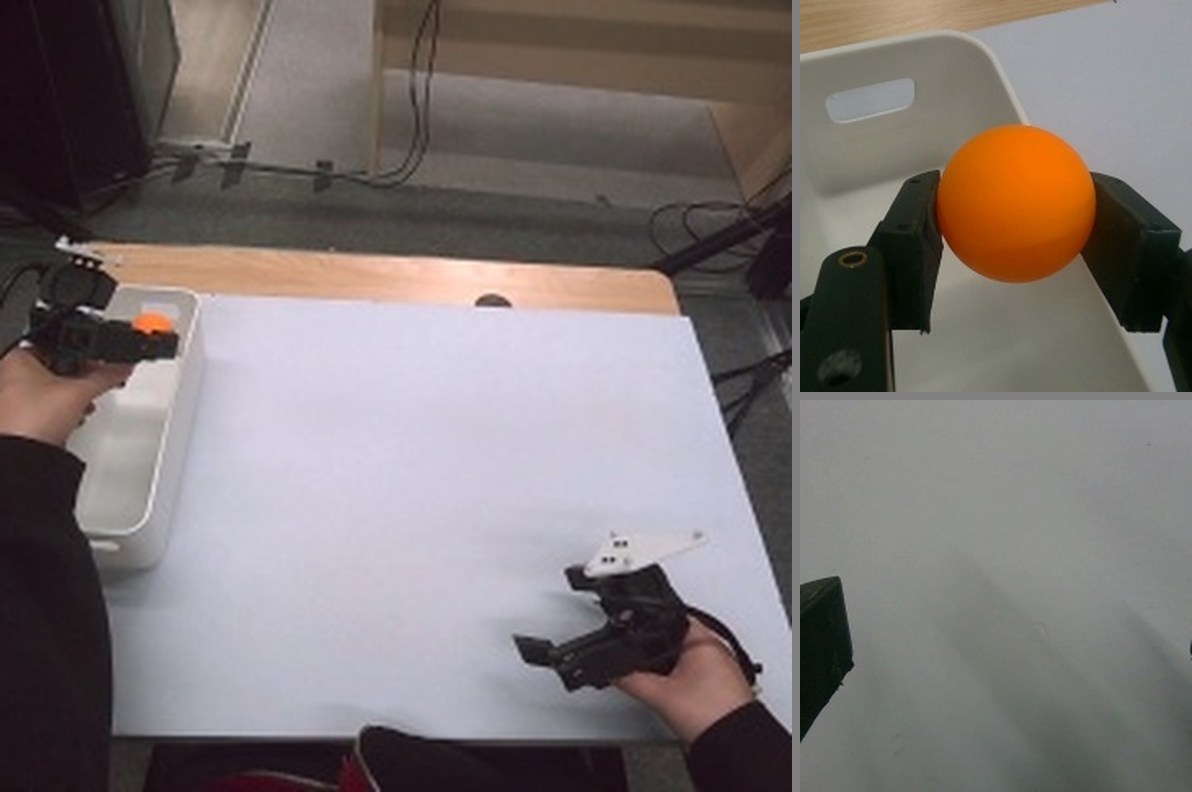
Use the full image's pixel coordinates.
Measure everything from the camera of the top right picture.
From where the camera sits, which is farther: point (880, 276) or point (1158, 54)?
point (1158, 54)

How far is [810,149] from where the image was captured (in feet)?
0.540

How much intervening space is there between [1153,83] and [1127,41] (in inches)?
1.78

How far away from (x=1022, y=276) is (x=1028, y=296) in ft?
0.379

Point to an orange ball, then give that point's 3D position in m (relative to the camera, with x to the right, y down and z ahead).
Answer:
(1018, 214), at (0.005, 0.004, 0.079)

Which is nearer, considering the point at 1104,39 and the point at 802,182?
the point at 802,182

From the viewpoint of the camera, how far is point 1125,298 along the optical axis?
0.080 m

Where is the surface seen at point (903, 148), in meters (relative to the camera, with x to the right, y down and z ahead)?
(-0.052, -0.027, 0.196)

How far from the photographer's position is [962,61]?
0.153 m

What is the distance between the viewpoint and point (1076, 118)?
0.267 m

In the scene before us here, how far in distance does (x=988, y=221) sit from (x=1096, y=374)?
90mm

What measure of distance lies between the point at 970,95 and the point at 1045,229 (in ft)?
0.342

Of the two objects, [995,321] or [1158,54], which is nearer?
[995,321]

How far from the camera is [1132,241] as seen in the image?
78mm

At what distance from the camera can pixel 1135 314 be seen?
3.18 inches

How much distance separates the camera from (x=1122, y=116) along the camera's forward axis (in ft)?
0.902

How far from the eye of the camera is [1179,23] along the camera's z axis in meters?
0.325

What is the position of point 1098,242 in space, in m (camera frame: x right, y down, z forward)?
(0.026, 0.012, 0.093)
